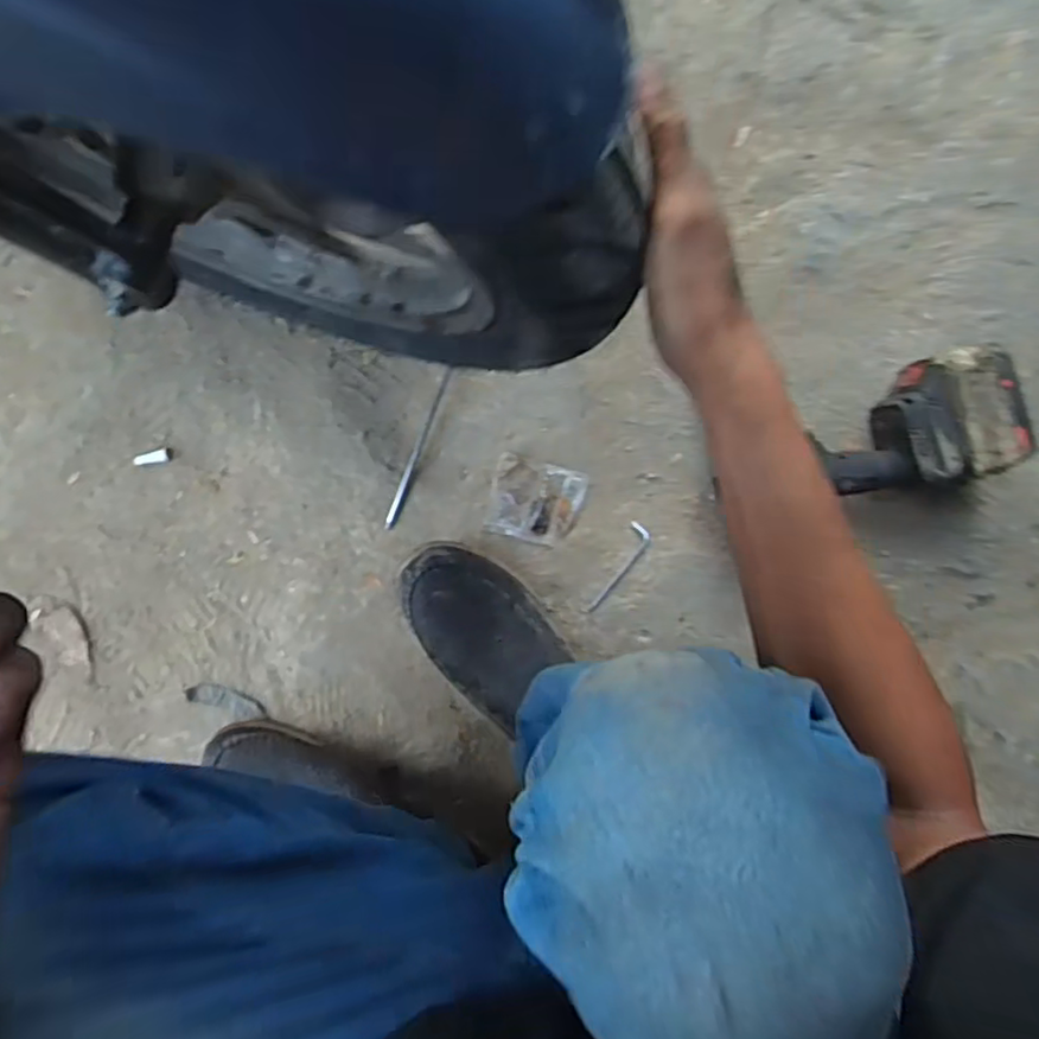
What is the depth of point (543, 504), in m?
0.697
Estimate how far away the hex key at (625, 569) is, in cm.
70.8
